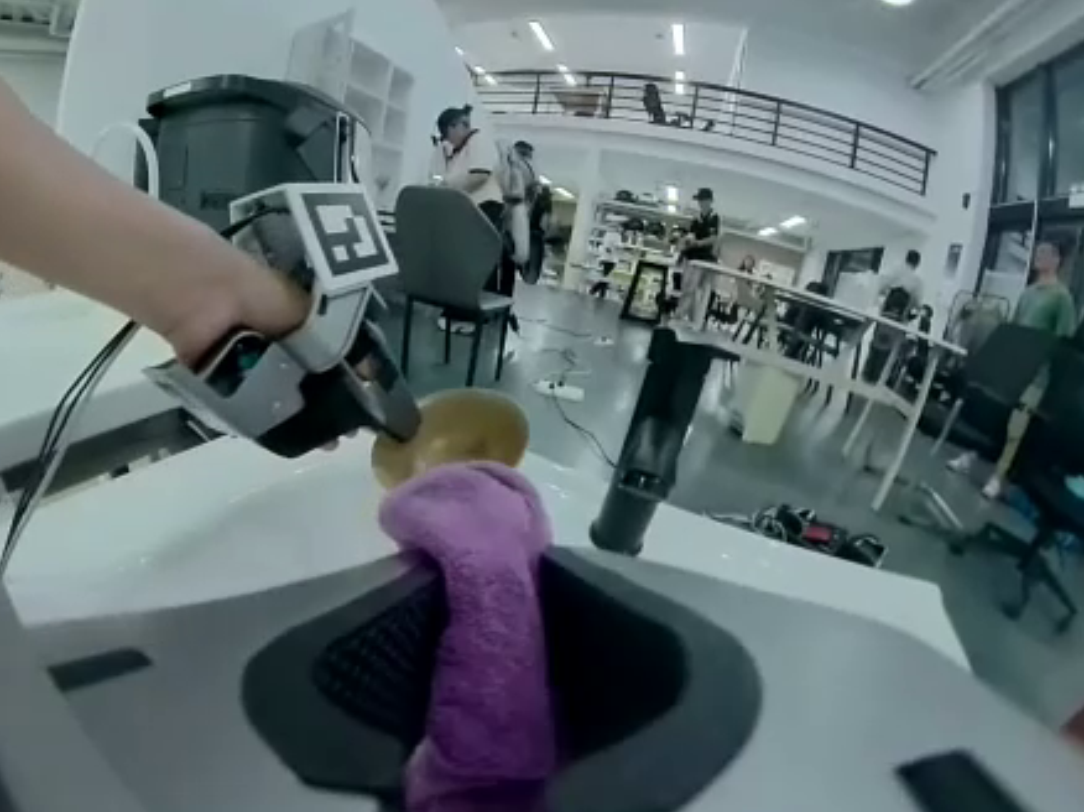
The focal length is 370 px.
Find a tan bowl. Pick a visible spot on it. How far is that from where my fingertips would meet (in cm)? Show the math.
Where the fingertips would meet: pixel (484, 530), depth ≈ 10.7 cm
Tan bowl: pixel (468, 424), depth ≈ 29.7 cm
Forward = object depth - fingertip depth = 29.7 - 10.7 = 19.0 cm
Right of the fingertips ≈ -2.4 cm
Down from the fingertips ≈ 0.2 cm
Total distance = √(forward² + right² + down²) = √(19.0² + (-2.4)² + 0.2²) = 19.2 cm
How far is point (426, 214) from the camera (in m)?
1.172
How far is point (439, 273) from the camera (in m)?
1.250
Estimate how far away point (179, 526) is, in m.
0.203
